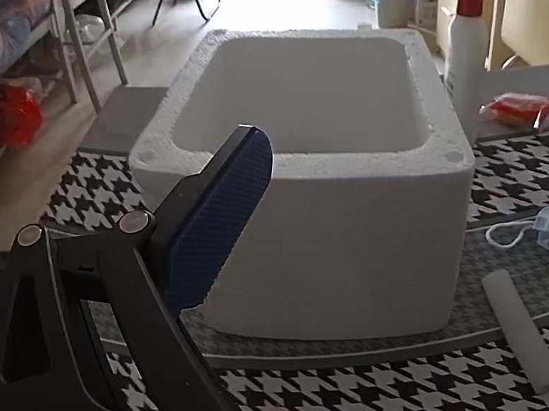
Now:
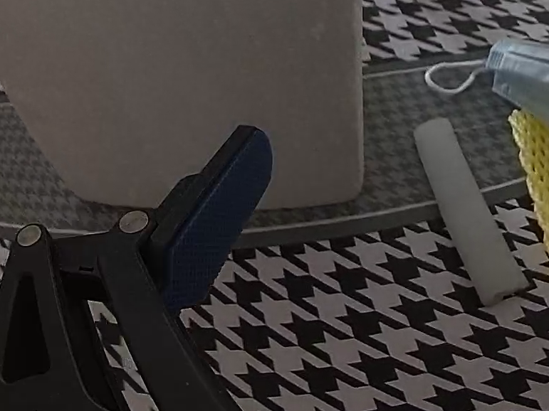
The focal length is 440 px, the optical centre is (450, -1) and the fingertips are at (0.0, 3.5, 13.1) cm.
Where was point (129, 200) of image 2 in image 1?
[263, 333]
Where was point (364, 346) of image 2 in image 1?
out of view
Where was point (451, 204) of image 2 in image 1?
[511, 328]
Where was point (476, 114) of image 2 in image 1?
[525, 262]
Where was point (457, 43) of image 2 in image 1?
[508, 204]
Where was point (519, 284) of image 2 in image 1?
out of view
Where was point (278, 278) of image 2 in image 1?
[390, 384]
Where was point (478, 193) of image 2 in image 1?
[530, 320]
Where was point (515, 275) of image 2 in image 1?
out of view
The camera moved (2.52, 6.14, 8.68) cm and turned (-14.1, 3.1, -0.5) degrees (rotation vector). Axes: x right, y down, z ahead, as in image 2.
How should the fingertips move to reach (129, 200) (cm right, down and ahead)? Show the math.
Same point in image 1: (263, 333)
Lens distortion: too large to triangulate
Depth ≈ 15.8 cm
Right of the camera ≈ -16.0 cm
Down from the camera ≈ 10.0 cm
From the fingertips = (right, down, depth) - fingertips = (-16.0, 10.0, 15.8) - (0.0, 3.5, 13.1) = (-16.0, 6.5, 2.7) cm
Between the fingers? no
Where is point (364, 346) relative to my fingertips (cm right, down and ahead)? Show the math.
Same point in image 1: out of view, so can't triangulate
Depth ≈ 13.4 cm
Right of the camera ≈ -3.5 cm
Down from the camera ≈ 14.1 cm
From the fingertips = (right, down, depth) - fingertips = (-3.5, 14.1, 13.4) - (0.0, 3.5, 13.1) = (-3.5, 10.6, 0.3) cm
Between the fingers? no
